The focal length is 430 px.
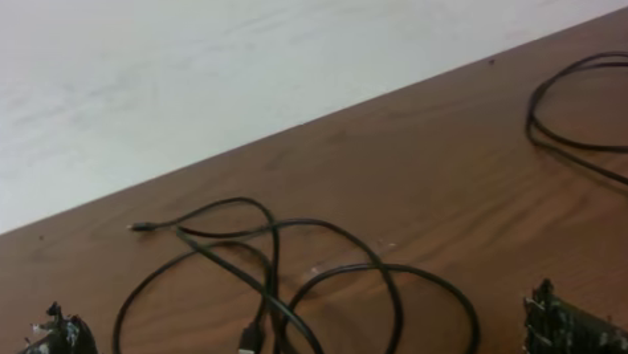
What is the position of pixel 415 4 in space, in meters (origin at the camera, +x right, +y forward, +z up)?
(0.132, 0.575, 0.226)

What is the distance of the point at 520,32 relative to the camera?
0.62 metres

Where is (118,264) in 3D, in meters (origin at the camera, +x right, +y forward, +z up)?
(-0.214, 0.457, -0.095)

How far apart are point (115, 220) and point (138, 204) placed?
1.37 inches

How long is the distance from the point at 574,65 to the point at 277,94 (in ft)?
1.21

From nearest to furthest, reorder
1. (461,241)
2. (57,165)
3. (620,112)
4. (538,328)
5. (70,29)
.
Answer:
(538,328) < (461,241) < (620,112) < (70,29) < (57,165)

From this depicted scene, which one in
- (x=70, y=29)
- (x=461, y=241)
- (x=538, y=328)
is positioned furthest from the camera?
(x=70, y=29)

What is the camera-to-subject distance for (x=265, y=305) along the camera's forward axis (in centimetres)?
34.2

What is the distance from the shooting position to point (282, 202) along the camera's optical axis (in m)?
0.47

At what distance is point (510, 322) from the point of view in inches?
10.61

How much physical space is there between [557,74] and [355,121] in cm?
24.3

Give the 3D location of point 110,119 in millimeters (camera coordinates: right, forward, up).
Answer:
(-277, 576, 77)

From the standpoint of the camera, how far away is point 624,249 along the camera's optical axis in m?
0.29

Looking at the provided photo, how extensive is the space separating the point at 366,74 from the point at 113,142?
366 millimetres

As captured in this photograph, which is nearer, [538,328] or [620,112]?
[538,328]

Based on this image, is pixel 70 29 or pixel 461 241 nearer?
pixel 461 241

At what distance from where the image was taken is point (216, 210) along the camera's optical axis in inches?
19.46

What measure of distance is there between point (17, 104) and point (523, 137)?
1.995ft

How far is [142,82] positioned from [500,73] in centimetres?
46.7

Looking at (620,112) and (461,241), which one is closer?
(461,241)

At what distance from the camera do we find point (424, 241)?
35.2 centimetres

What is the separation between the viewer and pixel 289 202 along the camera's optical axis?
0.46m

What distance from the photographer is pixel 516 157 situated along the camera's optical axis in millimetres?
411
